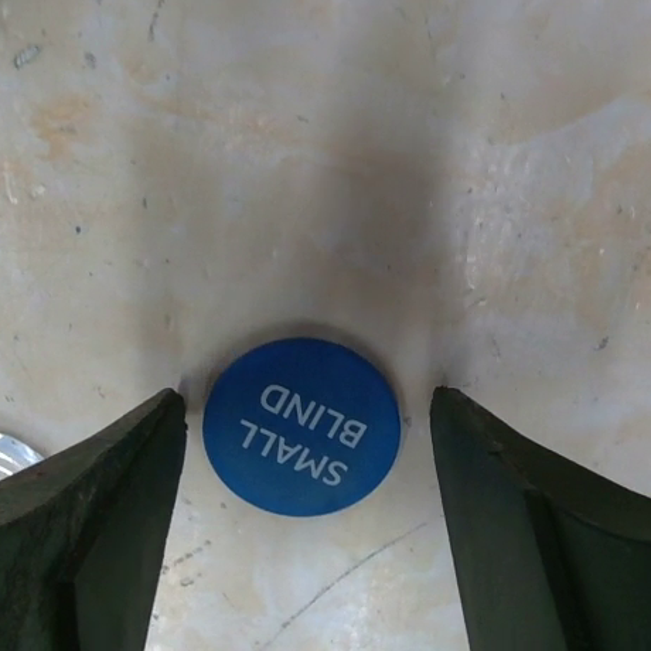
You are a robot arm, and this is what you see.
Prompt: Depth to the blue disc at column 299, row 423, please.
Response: About 14.9 cm.

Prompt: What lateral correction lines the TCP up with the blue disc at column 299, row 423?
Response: Left: 0.3 cm.

